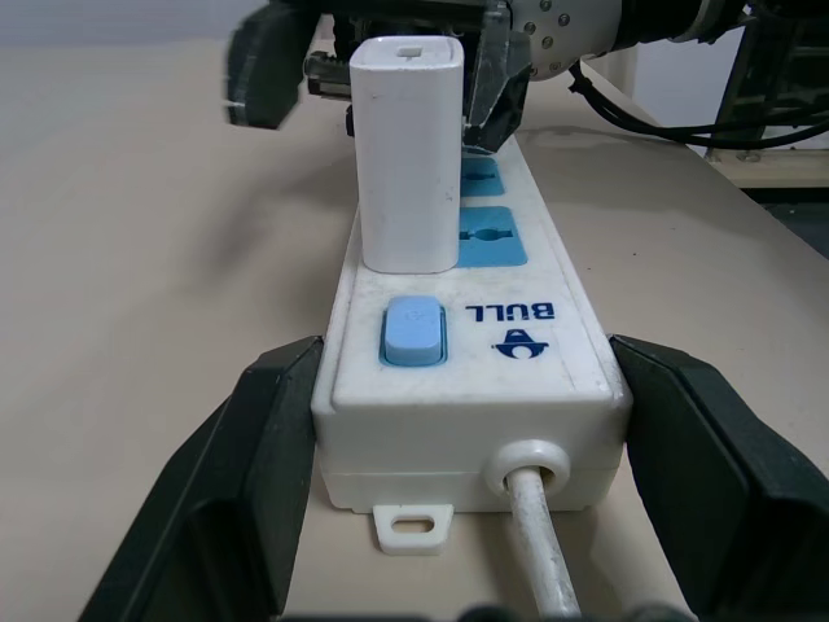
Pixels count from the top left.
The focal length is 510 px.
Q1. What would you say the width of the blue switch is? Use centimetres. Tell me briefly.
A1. The true width of the blue switch is 1.2 centimeters.

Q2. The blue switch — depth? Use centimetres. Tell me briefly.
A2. The blue switch has a depth from the camera of 9.8 centimeters.

